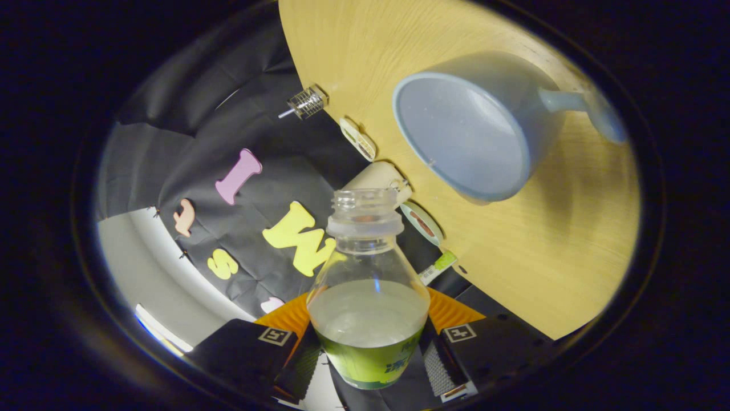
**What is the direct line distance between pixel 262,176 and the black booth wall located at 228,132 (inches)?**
They're about 14.1 inches apart.

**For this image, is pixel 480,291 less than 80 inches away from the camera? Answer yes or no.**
Yes

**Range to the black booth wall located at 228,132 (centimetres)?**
Estimated at 60.9 centimetres.

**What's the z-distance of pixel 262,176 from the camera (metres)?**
Pixel 262,176 sits about 0.689 metres away.

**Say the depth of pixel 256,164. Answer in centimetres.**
It's roughly 67.4 centimetres from the lens.

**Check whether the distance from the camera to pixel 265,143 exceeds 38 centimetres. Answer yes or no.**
Yes

